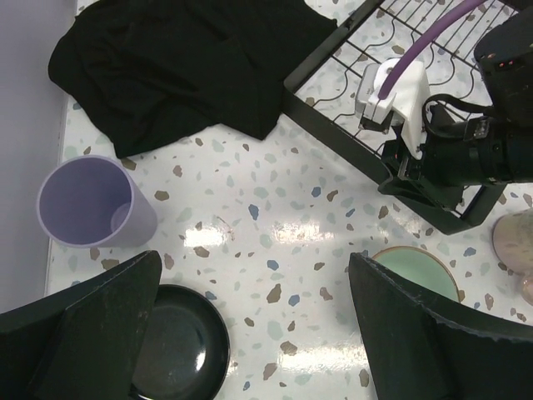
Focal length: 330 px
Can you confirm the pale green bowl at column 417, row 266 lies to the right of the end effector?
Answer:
Yep
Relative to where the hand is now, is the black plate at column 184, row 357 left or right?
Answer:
Left
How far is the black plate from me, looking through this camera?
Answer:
Approx. 37.5 centimetres
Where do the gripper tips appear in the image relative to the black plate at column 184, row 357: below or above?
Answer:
Above
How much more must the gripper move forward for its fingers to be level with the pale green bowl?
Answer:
Approx. 11.7 centimetres
